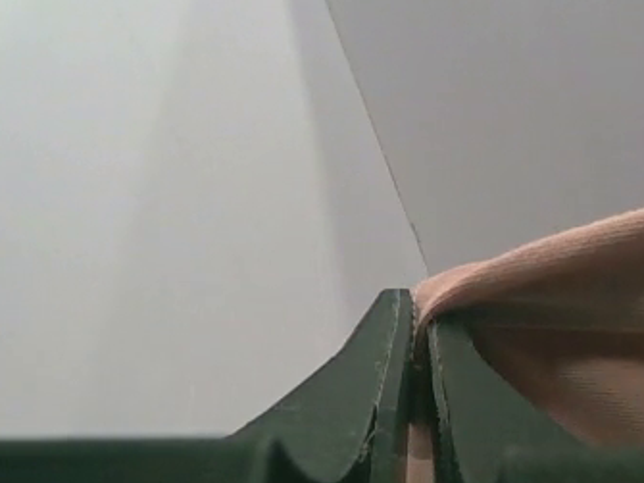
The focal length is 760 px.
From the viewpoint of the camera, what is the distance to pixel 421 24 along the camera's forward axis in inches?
27.92

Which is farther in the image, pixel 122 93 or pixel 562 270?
pixel 122 93

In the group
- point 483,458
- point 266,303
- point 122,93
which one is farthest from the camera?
point 266,303

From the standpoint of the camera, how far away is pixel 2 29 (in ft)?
1.513

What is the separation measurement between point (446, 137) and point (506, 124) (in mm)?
62

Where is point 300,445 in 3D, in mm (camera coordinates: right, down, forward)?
(-2, 20, 77)

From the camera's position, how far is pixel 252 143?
626 mm

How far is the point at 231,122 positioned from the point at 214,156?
0.040 meters

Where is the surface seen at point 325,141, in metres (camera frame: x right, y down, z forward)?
(0.005, -0.094, 0.715)

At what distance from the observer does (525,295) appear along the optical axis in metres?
0.122

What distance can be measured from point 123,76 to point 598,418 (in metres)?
0.464

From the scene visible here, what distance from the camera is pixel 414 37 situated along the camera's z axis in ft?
2.355

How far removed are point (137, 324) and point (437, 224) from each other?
37.0cm

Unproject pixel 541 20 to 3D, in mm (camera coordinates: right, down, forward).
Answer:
(198, -201, 659)

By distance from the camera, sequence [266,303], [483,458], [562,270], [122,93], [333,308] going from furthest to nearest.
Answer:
1. [333,308]
2. [266,303]
3. [122,93]
4. [562,270]
5. [483,458]

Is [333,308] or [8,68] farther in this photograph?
[333,308]

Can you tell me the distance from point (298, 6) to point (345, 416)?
0.690m

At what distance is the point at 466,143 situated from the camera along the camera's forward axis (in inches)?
28.70

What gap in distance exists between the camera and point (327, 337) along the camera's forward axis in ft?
2.129

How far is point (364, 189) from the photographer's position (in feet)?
2.469

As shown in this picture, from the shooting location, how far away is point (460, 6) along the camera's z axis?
0.688 meters

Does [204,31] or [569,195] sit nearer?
[204,31]
